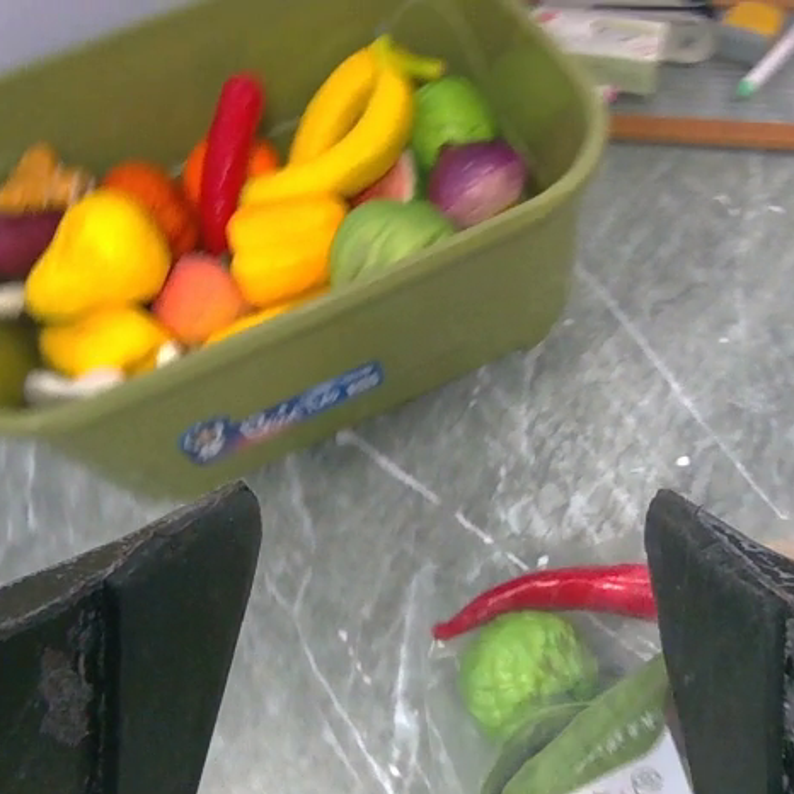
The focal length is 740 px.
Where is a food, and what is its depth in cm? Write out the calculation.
Location: (527, 660)
Edge pixels: (463, 696), (580, 640)
Apparent size = √((580 − 463)² + (696 − 640)²) = 130 px
Physical size ≈ 6.5 cm
Depth = focal length × physical size ÷ apparent size = 740 × 6.5 ÷ 130 = 37.0 cm
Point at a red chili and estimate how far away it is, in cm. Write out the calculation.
Location: (242, 94)
Edge pixels: (204, 246), (247, 74)
Apparent size = √((247 − 204)² + (246 − 74)²) = 177 px
Physical size ≈ 11.9 cm
Depth = focal length × physical size ÷ apparent size = 740 × 11.9 ÷ 177 = 49.8 cm
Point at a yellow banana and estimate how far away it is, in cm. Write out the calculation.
Location: (338, 103)
Edge pixels: (294, 162), (375, 55)
Apparent size = √((375 − 294)² + (162 − 55)²) = 134 px
Physical size ≈ 9.5 cm
Depth = focal length × physical size ÷ apparent size = 740 × 9.5 ÷ 134 = 52.5 cm
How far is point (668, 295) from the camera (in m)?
0.53
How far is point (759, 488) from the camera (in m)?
0.46
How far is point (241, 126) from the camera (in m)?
0.49
